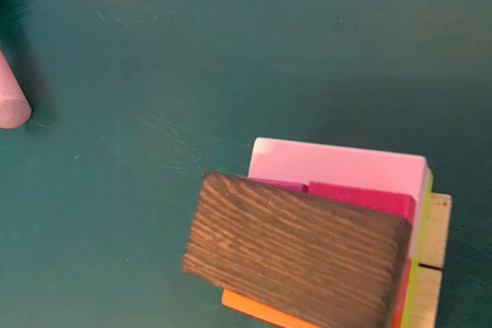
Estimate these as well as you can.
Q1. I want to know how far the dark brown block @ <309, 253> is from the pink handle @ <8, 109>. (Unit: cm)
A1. The straight-line distance between the dark brown block @ <309, 253> and the pink handle @ <8, 109> is 25.7 cm.

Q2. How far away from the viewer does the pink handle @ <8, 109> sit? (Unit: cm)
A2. Seen from the camera, the pink handle @ <8, 109> lies at a depth of 27.2 cm.

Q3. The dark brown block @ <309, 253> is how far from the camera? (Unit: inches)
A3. The z-distance from the camera to the dark brown block @ <309, 253> is 4.1 in.

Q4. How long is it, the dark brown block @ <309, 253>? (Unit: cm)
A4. Taking its longest dimension, the dark brown block @ <309, 253> measures about 5.9 cm.

